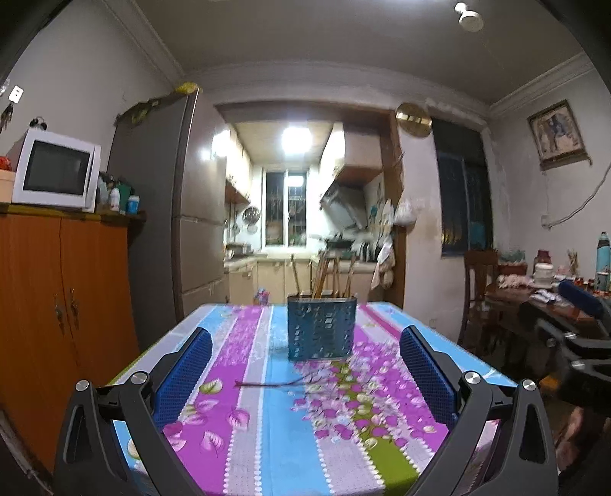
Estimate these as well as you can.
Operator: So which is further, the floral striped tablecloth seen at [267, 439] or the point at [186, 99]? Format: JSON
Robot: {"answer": "point at [186, 99]"}
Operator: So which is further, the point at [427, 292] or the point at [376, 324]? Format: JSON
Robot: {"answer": "point at [427, 292]"}
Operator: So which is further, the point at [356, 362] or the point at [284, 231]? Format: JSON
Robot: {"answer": "point at [284, 231]"}
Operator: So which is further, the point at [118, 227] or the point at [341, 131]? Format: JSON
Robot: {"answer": "point at [341, 131]"}
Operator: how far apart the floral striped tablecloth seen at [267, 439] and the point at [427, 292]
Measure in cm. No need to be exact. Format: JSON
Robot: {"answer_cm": 179}
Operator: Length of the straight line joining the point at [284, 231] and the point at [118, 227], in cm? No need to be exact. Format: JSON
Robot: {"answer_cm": 318}
